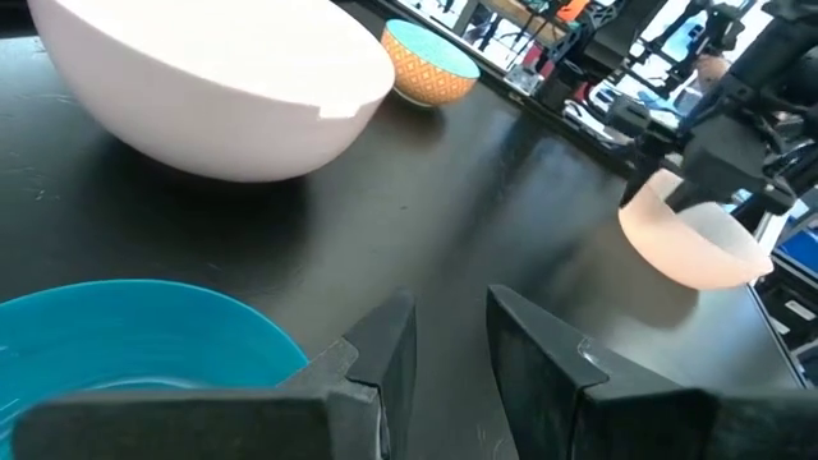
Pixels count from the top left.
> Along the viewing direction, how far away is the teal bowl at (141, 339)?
About 16.4 cm
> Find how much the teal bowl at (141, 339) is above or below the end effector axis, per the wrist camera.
4.0 cm down
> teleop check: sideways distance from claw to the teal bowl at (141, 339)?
11.9 cm to the left
